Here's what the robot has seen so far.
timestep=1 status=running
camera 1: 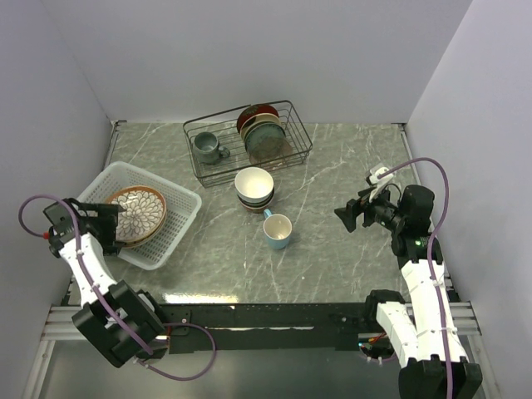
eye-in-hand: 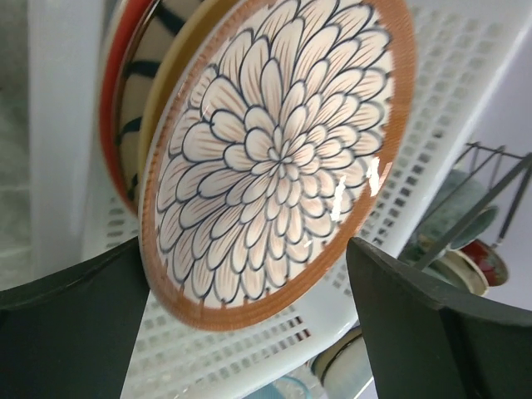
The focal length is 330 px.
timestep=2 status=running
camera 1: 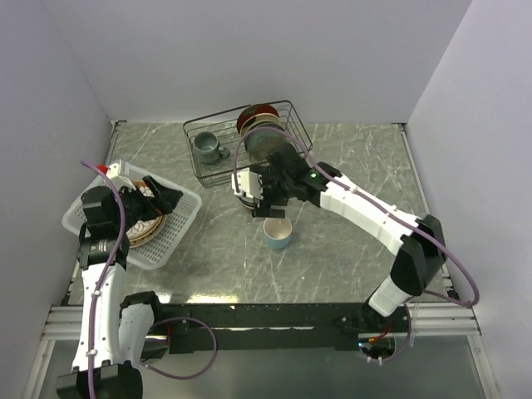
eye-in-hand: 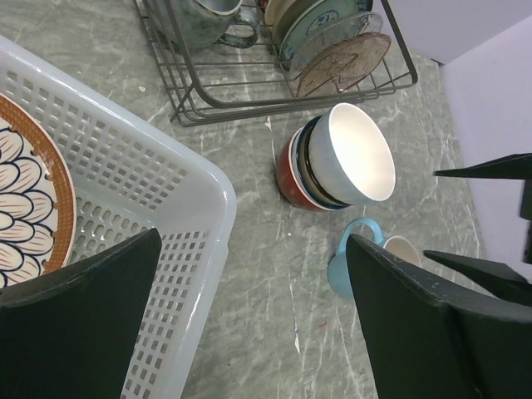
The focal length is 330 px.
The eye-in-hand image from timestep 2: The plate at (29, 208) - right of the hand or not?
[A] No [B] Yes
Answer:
A
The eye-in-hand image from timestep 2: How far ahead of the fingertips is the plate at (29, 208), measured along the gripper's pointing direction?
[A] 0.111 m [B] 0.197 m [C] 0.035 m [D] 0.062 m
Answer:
D
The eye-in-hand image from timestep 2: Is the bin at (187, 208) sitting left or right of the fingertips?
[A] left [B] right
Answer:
A
